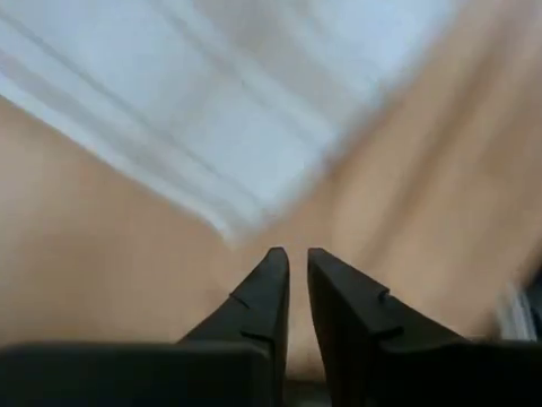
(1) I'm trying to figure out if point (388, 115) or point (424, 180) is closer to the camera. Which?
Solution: point (388, 115)
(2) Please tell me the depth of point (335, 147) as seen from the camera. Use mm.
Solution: 197
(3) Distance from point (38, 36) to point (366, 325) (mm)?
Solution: 145
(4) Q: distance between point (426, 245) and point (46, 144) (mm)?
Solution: 241
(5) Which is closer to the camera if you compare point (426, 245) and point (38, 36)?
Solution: point (38, 36)
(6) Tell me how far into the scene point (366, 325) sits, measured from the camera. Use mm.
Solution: 63
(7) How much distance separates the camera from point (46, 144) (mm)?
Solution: 146
